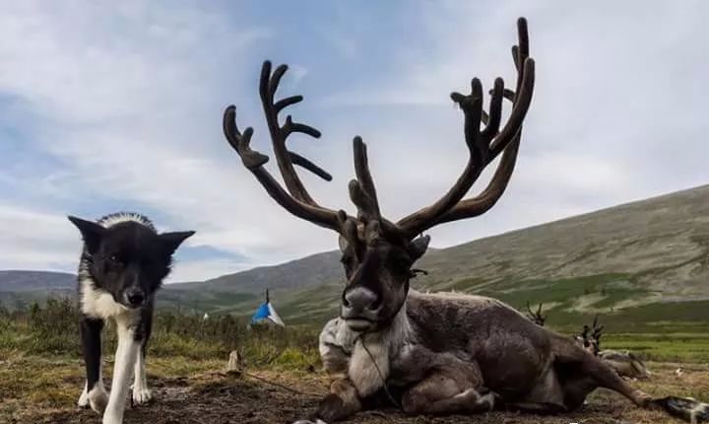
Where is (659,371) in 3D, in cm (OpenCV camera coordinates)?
(748, 390, 1930)

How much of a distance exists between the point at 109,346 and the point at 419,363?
6.60 meters

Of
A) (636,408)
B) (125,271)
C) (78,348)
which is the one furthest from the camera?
(78,348)

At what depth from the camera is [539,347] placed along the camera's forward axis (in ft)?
27.4

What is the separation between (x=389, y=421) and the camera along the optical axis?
693 centimetres

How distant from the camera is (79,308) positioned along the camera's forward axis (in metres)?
7.34

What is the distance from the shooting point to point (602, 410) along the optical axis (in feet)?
27.2

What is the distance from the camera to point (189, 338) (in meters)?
14.1

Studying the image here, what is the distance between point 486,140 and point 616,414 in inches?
120

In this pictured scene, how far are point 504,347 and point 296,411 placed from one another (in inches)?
88.4

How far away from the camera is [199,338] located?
14492 mm

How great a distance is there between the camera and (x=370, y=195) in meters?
7.84

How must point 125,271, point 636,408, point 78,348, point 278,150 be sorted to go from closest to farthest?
point 125,271, point 636,408, point 278,150, point 78,348

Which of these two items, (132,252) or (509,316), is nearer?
(132,252)

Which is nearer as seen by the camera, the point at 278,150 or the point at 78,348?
the point at 278,150

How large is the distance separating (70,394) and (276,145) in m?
3.79

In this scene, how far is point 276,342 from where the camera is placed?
15.7 metres

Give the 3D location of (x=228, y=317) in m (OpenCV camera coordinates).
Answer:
(-2.62, 2.19, 16.39)

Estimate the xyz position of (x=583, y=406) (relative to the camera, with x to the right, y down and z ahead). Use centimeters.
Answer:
(251, 213, 862)

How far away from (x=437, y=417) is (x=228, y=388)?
8.97 ft

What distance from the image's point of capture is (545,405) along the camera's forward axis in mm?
8102

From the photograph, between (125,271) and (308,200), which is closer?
(125,271)

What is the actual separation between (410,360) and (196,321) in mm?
9188
